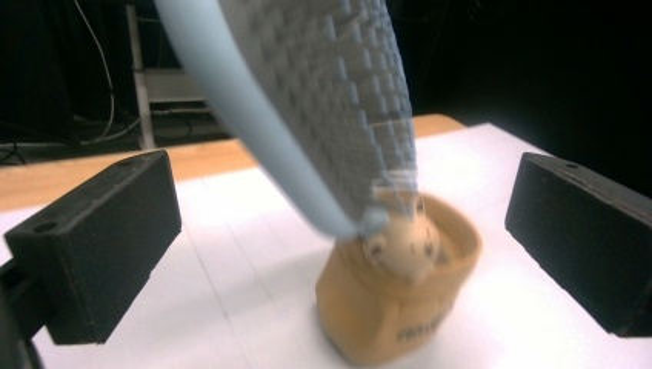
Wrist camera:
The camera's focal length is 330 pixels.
What's the additional depth of point [449, 102] compared with point [446, 292]?
[a] 64 centimeters
[b] 282 centimeters
[c] 135 centimeters
[d] 589 centimeters
Answer: [c]
Guess how far point [414, 22] is from the lens.
[a] 132 centimeters
[b] 79 centimeters
[c] 47 centimeters
Answer: [a]
Say the depth of point [445, 172].
[a] 41 centimeters
[b] 78 centimeters
Answer: [a]
Tell me the distance from the viewpoint to point [574, 335].
[a] 11 centimeters
[b] 24 centimeters
Answer: [b]
What's the z-distance of point [142, 80] from the camera?
[a] 136 centimeters
[b] 395 centimeters
[c] 232 centimeters
Answer: [a]
What's the range from the camera to point [335, 295]?
[a] 90 centimeters
[b] 19 centimeters
[c] 41 centimeters
Answer: [b]
